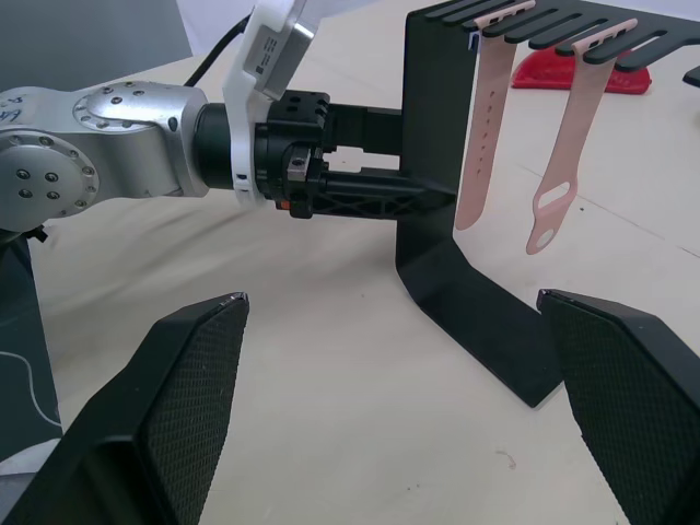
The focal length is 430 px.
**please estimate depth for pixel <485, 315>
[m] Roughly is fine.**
Roughly 0.27 metres from the viewpoint.

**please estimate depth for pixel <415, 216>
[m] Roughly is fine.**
Roughly 0.24 metres from the viewpoint.

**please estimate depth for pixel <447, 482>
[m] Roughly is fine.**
Roughly 0.20 metres from the viewpoint.

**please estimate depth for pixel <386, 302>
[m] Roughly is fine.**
Roughly 0.29 metres from the viewpoint.

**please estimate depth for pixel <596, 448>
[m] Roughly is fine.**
Roughly 0.08 metres from the viewpoint.

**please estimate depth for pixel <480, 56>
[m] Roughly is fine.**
Roughly 0.17 metres from the viewpoint.

